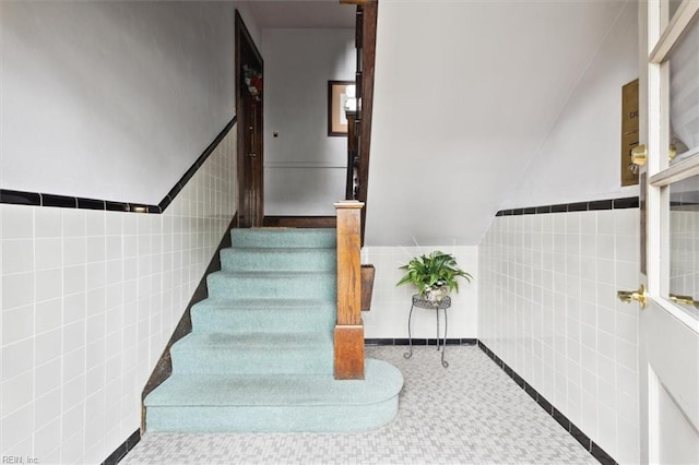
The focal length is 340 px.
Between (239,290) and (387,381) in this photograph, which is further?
(239,290)

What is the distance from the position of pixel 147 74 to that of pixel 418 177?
1.54 m

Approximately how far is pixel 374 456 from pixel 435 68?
169cm

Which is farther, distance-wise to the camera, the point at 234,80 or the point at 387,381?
the point at 234,80

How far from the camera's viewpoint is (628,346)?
4.32ft

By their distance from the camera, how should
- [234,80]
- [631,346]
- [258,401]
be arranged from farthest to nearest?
1. [234,80]
2. [258,401]
3. [631,346]

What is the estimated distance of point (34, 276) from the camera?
3.42 feet

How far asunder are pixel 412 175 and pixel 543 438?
1.50 m

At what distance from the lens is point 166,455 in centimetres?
143

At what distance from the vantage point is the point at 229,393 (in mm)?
1635

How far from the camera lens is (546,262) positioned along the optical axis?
1.85 m

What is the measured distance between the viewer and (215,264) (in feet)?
8.10

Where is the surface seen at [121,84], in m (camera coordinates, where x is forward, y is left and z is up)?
(1.45, 0.97, 0.63)

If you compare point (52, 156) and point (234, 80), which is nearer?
point (52, 156)

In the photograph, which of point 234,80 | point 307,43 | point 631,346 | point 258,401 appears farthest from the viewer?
point 307,43

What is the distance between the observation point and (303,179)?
4047 millimetres

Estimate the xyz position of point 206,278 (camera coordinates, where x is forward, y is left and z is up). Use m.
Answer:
(2.29, 0.96, -0.31)

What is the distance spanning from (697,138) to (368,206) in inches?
70.9

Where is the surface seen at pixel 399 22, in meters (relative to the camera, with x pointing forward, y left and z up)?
(1.35, -0.20, 0.83)

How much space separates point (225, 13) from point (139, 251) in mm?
2173

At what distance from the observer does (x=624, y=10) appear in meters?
1.29

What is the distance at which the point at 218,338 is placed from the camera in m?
1.93

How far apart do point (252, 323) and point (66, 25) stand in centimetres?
158
